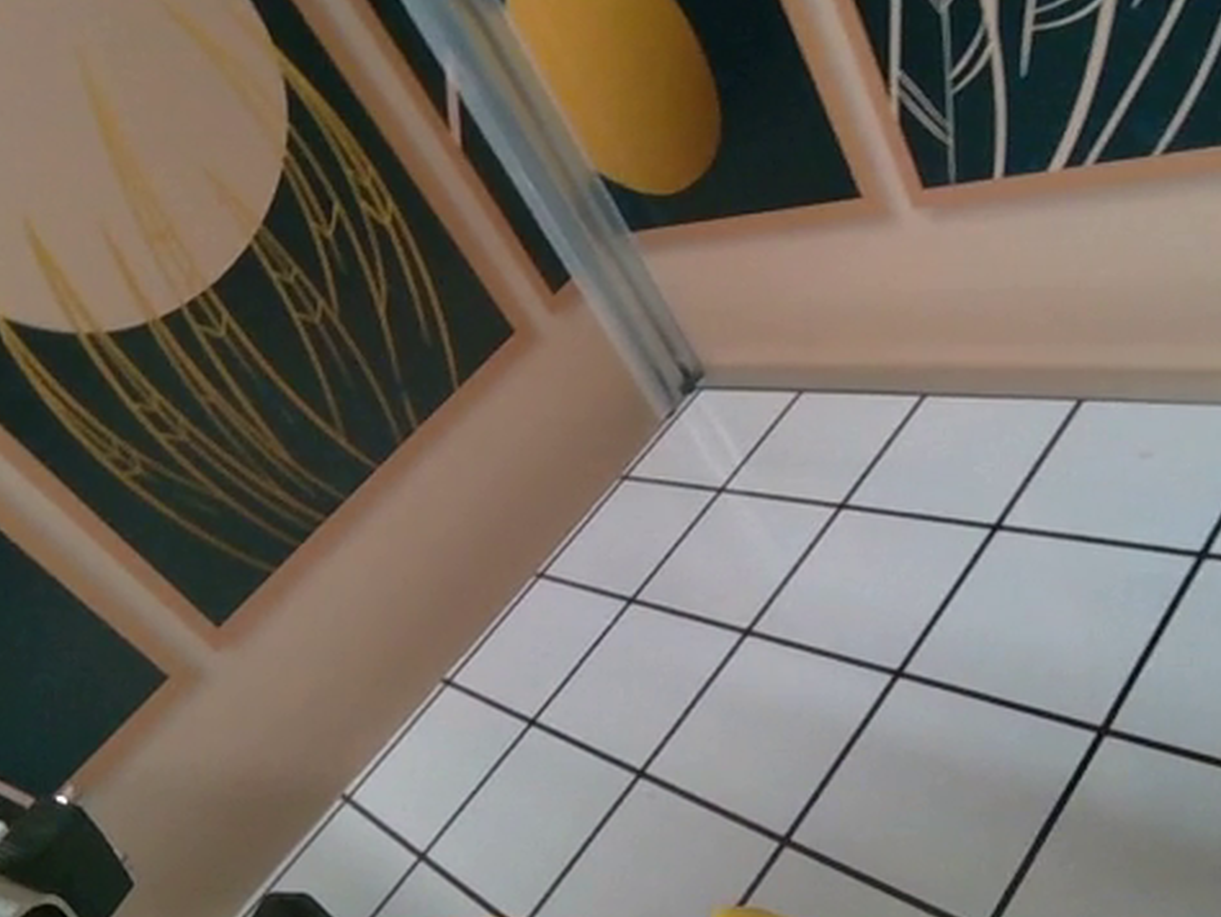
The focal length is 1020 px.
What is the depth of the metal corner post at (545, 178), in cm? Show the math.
Physical size ~ 5.3 cm
Opposite edges: (521, 193), (584, 156)
Size in pixels = sqrt((584 - 521)**2 + (193 - 156)**2) = 73 px
Distance from the camera = focal length * physical size / size in pixels = 1020 * 5.3 / 73 = 74.1 cm
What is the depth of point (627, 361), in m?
0.84
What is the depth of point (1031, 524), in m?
0.51
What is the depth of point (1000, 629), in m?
0.48
